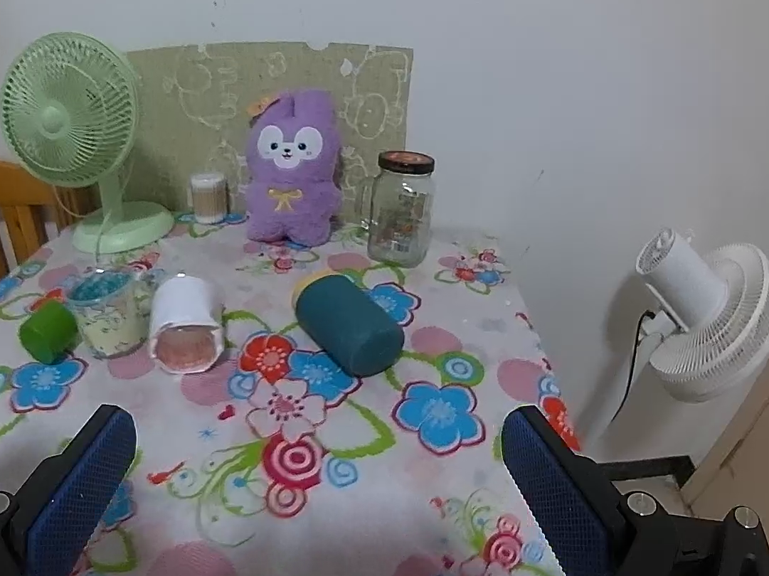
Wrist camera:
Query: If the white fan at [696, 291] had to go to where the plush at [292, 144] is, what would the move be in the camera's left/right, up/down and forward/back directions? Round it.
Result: Left: 61 centimeters / up: 20 centimeters / forward: 11 centimeters.
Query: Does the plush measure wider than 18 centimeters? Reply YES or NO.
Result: NO.
